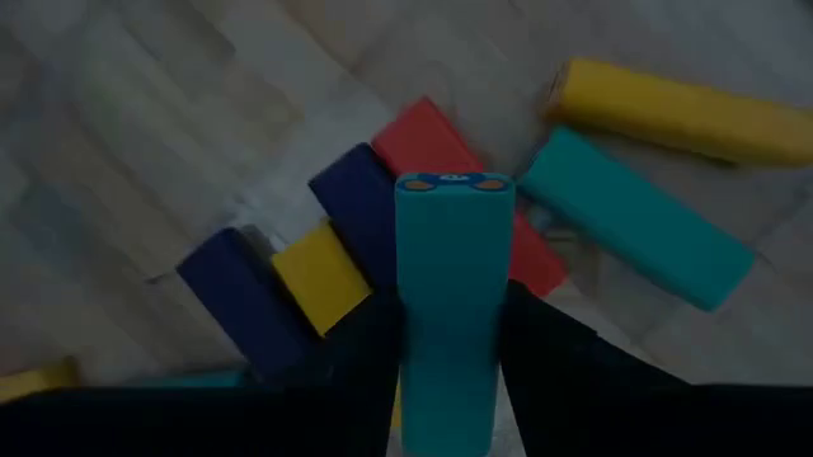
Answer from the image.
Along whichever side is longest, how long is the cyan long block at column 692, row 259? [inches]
2.9
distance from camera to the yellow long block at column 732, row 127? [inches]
4.6
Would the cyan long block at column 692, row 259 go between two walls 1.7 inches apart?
Yes
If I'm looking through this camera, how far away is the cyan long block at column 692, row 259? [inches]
5.0
